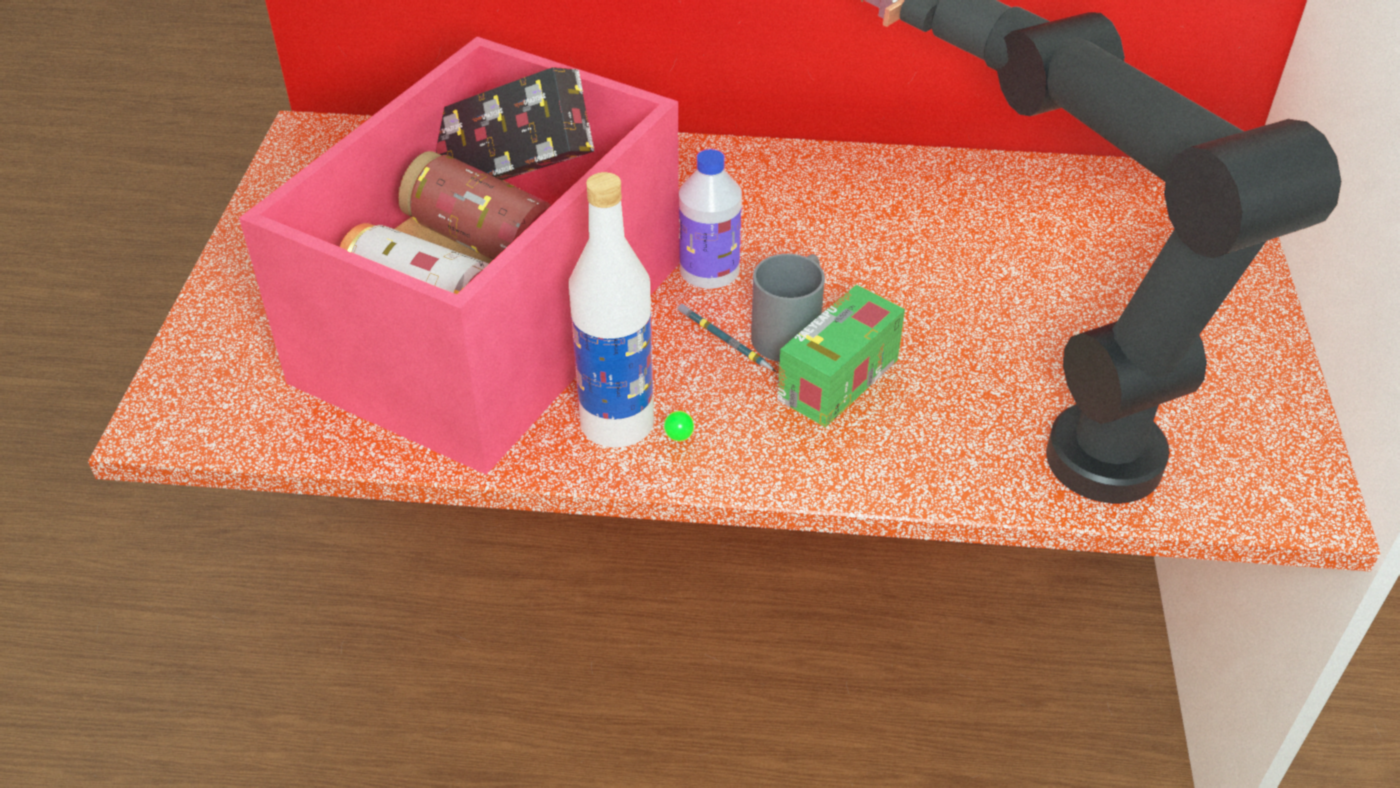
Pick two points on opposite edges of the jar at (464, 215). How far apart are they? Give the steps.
Physical span ≈ 7.6 cm
Opposite edges: (453, 239), (485, 173)
Span in the image = √((485 − 453)² + (239 − 173)²) = 73 px
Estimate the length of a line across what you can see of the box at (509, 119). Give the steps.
Physical span ≈ 9.6 cm
Opposite edges: (499, 86), (526, 172)
Span in the image = √((526 − 499)² + (172 − 86)²) = 90 px
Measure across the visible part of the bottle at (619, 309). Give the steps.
Physical span ≈ 7.4 cm
Opposite edges: (571, 311), (650, 308)
Span in the image = √((650 − 571)² + (311 − 308)²) = 79 px
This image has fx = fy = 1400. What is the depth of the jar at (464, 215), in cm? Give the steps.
Depth = focal length × physical span ÷ span in the image = 1400 × 7.6 ÷ 73 = 145.8 cm
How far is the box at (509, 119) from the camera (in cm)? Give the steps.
Depth = focal length × physical span ÷ span in the image = 1400 × 9.6 ÷ 90 = 149.3 cm
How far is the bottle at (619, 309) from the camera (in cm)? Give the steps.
Depth = focal length × physical span ÷ span in the image = 1400 × 7.4 ÷ 79 = 131.1 cm
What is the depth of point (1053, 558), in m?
2.117
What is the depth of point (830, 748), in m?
1.885
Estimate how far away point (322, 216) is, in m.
1.414
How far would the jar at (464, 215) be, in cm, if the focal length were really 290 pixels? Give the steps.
Depth = focal length × physical span ÷ span in the image = 290 × 7.6 ÷ 73 = 30.2 cm
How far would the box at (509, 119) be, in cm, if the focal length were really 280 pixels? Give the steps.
Depth = focal length × physical span ÷ span in the image = 280 × 9.6 ÷ 90 = 29.9 cm
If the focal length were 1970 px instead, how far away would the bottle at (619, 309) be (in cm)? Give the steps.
Depth = focal length × physical span ÷ span in the image = 1970 × 7.4 ÷ 79 = 184.5 cm
